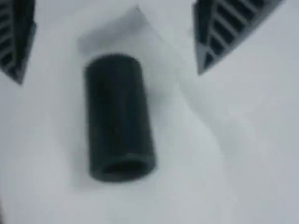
Q1. how far away is the black sleeve at (120,119) from the camera in this shot
I need it in cm. Round it.
A1. 10 cm.

Q2. how far away is point (99,42) from the camera in this shot
I need it in cm. Round it.
A2. 13 cm.

Q3. how far away is point (133,14) from the camera in this shot
I need it in cm. Round it.
A3. 12 cm.

Q4. how far away is point (12,165) from the camera in this shot
I need it in cm. Round it.
A4. 15 cm.

